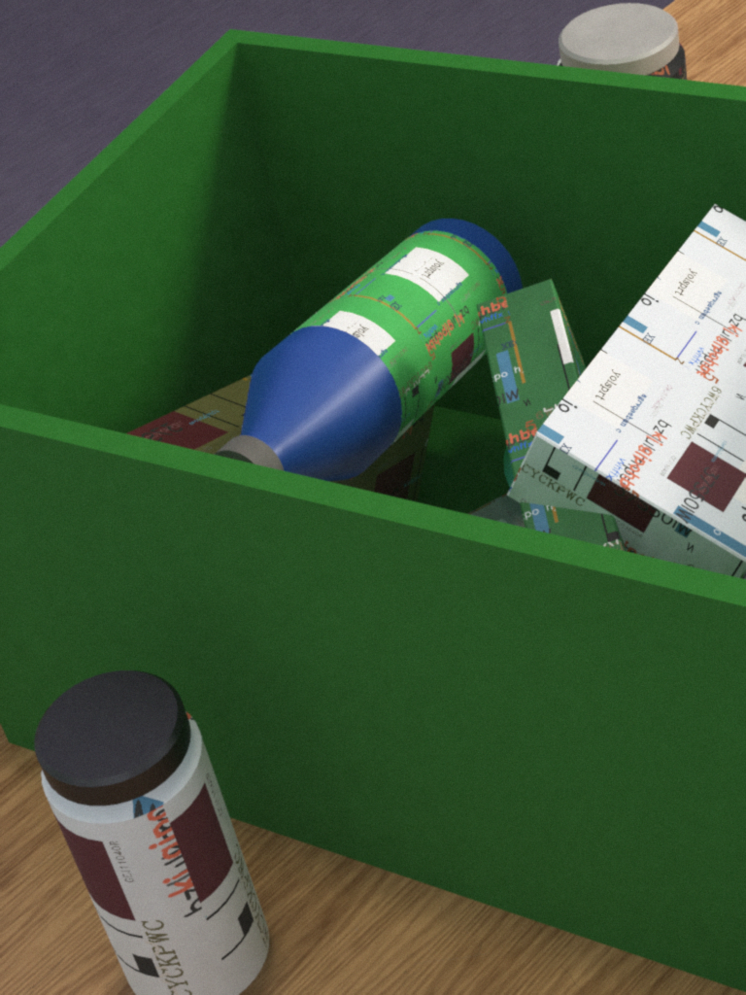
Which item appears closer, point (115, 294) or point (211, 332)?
point (115, 294)

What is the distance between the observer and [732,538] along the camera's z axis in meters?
0.705

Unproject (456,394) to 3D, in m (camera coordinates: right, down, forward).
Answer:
(0.045, -0.056, 1.048)

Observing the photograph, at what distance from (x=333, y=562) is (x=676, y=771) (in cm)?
14.5

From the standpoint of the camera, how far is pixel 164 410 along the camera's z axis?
3.171 ft

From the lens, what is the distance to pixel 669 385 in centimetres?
75.1

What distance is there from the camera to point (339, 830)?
2.721ft

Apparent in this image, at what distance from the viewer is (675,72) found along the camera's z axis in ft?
3.647

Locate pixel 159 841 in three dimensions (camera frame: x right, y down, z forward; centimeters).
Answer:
(-8.0, 12.9, 71.9)

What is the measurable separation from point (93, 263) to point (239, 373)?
148mm

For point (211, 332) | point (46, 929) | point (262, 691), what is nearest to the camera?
point (262, 691)

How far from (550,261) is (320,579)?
0.299 meters

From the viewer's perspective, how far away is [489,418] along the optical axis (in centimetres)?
104.6

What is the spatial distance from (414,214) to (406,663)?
1.069 feet

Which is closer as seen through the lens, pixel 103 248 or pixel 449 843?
pixel 449 843

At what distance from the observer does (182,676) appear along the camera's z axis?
2.653 ft

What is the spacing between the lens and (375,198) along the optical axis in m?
0.980
